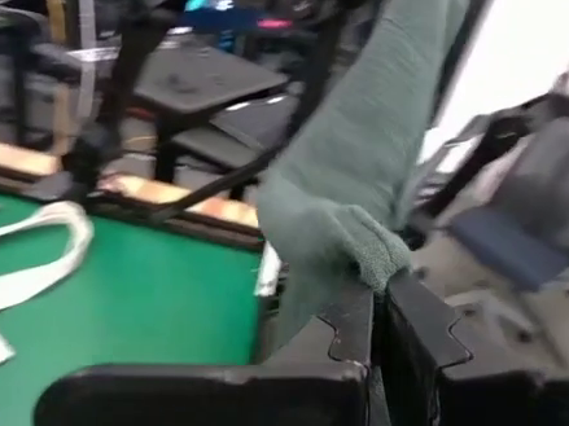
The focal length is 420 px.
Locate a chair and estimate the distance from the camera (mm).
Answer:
[554,205], 1824 mm

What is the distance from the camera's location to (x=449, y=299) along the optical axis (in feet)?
6.747

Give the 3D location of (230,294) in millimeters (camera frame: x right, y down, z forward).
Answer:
(-90, 138, 724)

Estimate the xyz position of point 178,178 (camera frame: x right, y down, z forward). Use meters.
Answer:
(-0.272, -0.091, 1.116)

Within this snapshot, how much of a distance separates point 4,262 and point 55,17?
202.4 cm

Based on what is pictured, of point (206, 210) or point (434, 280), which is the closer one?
point (206, 210)

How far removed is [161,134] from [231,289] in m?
0.519

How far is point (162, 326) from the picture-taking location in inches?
24.95

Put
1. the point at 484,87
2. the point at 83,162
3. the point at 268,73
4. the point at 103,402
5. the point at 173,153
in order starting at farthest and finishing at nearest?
the point at 484,87 > the point at 268,73 > the point at 173,153 > the point at 83,162 > the point at 103,402

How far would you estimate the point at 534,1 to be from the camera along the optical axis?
8.472 ft

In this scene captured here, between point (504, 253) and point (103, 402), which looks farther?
point (504, 253)

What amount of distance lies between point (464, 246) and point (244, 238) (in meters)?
1.266

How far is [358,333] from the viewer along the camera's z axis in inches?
2.63

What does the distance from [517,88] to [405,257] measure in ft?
10.554

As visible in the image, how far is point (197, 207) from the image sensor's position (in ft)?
2.955

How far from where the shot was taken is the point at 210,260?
78.2 centimetres

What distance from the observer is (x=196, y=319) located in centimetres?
66.3

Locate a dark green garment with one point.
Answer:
(358, 140)

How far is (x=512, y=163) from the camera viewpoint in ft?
6.441
